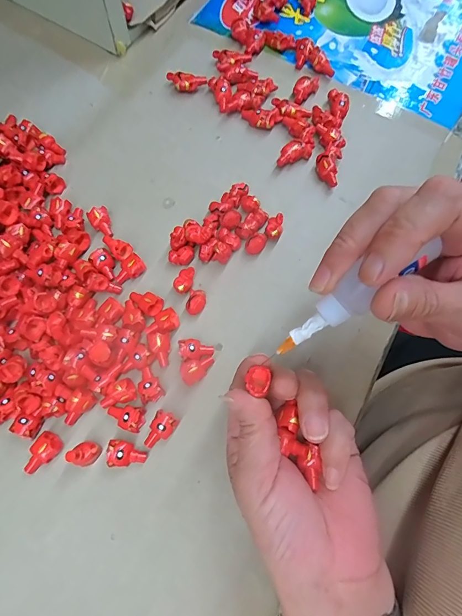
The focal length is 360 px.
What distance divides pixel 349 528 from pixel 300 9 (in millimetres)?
496

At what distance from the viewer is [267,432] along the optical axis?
201mm

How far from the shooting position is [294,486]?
7.64 inches

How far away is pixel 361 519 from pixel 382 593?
0.133ft

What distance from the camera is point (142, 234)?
0.308 meters

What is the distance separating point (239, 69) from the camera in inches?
13.94

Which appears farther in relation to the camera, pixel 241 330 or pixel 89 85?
pixel 89 85

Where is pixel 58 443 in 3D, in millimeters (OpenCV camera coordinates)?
(-116, 91, 244)

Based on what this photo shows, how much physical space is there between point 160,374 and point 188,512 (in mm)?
93

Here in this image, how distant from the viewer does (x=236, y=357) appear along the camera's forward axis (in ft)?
0.913

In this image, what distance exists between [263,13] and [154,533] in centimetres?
48.9

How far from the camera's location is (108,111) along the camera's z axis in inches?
13.97

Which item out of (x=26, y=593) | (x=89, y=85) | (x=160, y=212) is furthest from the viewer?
(x=89, y=85)

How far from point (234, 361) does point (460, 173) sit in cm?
28.9

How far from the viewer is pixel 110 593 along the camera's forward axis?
0.220 meters

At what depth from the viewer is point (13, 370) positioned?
0.249 m

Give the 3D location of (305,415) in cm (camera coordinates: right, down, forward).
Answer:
(4.2, 6.1, 20.6)

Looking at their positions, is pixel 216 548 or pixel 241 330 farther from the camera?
pixel 241 330

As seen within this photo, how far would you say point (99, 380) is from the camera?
0.828 feet

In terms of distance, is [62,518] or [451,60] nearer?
[62,518]

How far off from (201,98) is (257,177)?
0.354 ft

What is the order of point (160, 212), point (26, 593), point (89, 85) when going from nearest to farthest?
1. point (26, 593)
2. point (160, 212)
3. point (89, 85)

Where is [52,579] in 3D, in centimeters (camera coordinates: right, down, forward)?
(-10.9, 16.5, 22.1)
